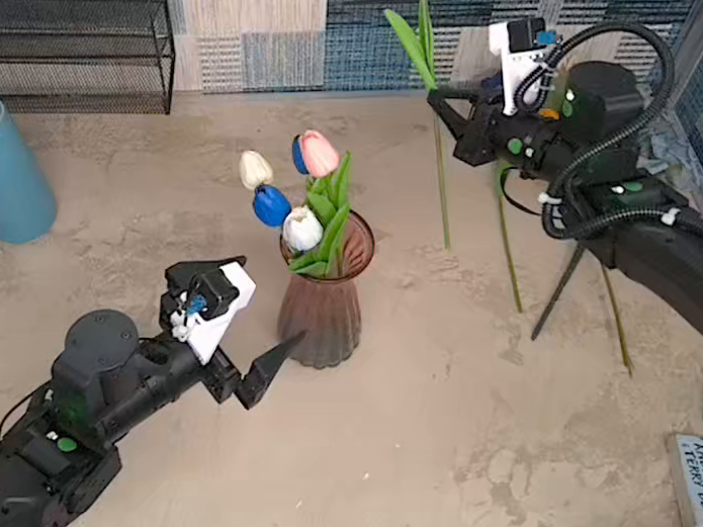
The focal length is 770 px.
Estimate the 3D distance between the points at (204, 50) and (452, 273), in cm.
51.3
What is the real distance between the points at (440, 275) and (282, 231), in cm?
38.5
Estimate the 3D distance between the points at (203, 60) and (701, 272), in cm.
82.6
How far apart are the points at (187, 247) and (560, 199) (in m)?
0.53
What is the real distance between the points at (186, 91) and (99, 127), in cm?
15.7
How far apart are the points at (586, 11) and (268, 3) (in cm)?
49.0
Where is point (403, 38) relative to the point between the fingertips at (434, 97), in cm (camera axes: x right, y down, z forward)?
-4.1, -6.0, -3.4
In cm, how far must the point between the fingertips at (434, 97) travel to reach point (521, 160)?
13.9
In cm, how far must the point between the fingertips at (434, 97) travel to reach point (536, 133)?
14.2
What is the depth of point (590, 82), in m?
0.67
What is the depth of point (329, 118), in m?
1.22
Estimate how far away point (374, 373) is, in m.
0.94
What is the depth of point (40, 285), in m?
1.02
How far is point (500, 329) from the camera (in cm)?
97.8
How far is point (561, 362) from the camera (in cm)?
96.0
